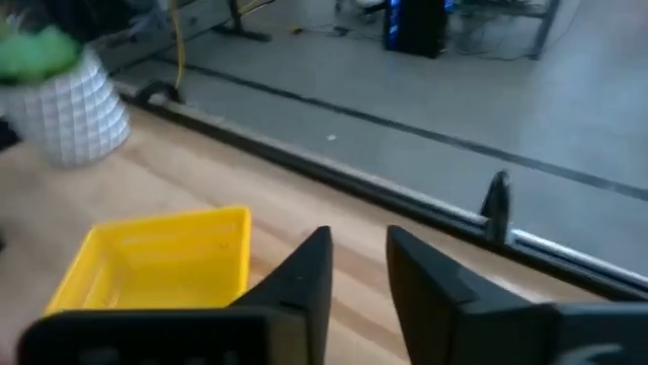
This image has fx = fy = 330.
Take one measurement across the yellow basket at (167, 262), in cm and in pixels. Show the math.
Physical size ≈ 14.8 cm
Edge pixels: (72, 262), (248, 256)
Apparent size = √((248 - 72)² + (262 - 256)²) = 176 px
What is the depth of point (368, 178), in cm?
41.3
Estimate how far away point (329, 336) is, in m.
0.292
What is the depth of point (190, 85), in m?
2.503
